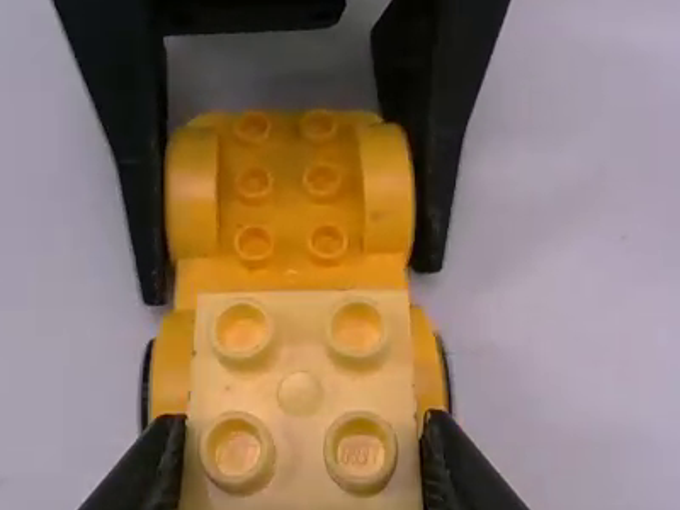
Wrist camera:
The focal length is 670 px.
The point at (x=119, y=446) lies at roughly 15 cm from the camera.
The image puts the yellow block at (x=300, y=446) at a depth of 9 cm.
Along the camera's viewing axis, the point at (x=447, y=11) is 14 cm out.
